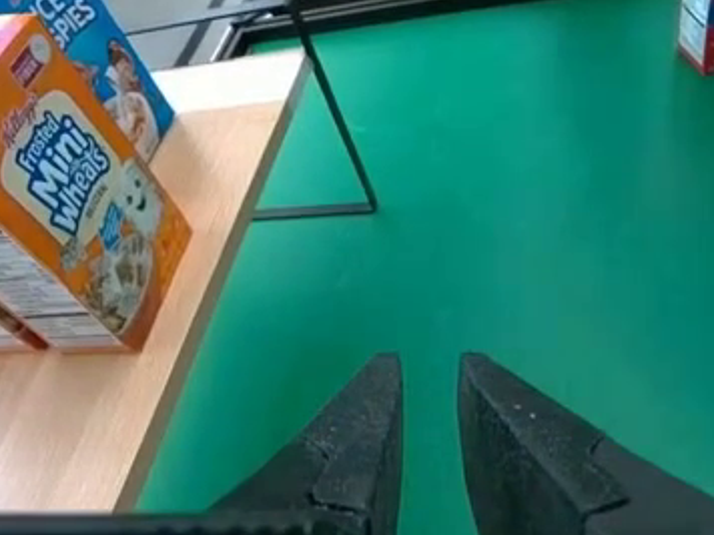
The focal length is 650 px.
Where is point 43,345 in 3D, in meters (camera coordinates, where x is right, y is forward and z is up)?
(-0.144, 0.299, -0.036)

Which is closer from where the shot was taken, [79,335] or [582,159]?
[79,335]

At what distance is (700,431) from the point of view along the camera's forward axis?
0.332 metres

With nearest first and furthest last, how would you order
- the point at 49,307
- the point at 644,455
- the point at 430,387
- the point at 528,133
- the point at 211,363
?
the point at 49,307
the point at 644,455
the point at 430,387
the point at 211,363
the point at 528,133

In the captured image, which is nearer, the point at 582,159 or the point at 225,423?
the point at 225,423

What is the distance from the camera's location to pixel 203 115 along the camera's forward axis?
38.3cm

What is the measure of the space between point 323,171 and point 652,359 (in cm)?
29.9

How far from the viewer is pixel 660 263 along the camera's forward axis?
0.400 m

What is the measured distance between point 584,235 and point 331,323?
7.10 inches

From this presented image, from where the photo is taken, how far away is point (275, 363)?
0.443 metres

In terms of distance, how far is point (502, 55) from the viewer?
0.574m

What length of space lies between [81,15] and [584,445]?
33.4 cm

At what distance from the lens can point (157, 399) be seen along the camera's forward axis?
263 millimetres

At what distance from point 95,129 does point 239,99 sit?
5.27 inches

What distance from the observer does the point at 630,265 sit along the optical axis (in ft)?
1.330

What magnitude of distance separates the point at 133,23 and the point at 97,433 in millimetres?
3070

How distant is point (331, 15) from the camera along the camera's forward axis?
67.7cm

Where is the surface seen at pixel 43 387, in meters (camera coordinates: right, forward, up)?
(-0.137, 0.286, -0.053)

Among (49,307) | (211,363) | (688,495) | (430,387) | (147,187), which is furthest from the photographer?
(211,363)

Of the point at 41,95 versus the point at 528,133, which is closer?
the point at 41,95

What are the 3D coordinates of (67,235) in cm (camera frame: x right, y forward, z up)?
(-10.8, 24.4, 1.2)

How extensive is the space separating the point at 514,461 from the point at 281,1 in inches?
28.66

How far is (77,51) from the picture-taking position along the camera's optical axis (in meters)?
0.321
